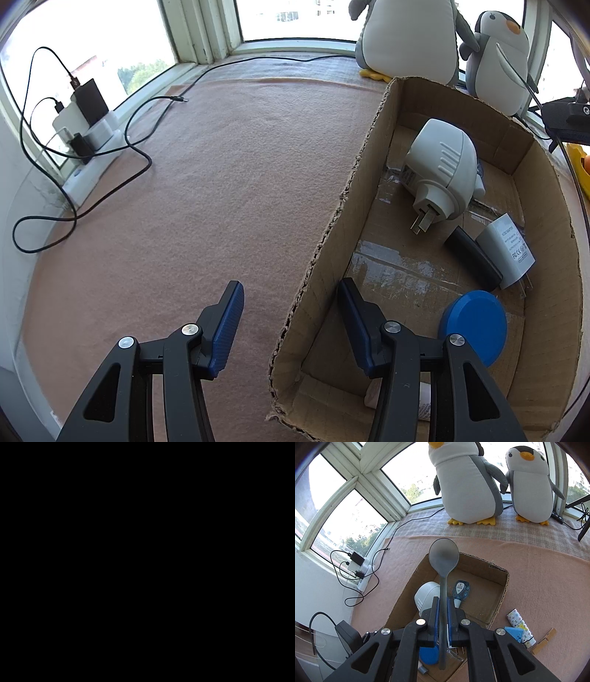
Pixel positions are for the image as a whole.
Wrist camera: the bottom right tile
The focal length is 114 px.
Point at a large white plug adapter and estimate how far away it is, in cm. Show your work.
Pixel: (426, 595)
Edge pixels: (417, 608), (435, 582)
Size in pixels = sqrt((435 - 417)^2 + (608 - 582)^2) = 32 px
Real size: about 5.9 cm
Distance = focal length * real size / size in pixels = 114 * 5.9 / 32 = 21.0 cm
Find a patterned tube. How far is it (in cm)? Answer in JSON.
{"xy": [520, 626], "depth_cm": 14.3}
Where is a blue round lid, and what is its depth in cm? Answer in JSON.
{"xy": [428, 654], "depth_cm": 17.6}
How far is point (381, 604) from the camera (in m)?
0.33
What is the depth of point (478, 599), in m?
0.20
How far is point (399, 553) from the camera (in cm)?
39.8
